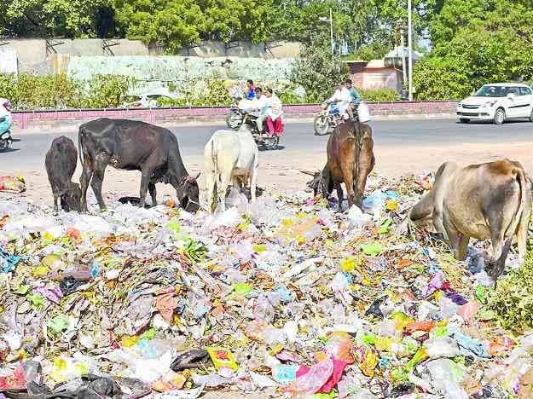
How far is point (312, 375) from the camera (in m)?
5.645
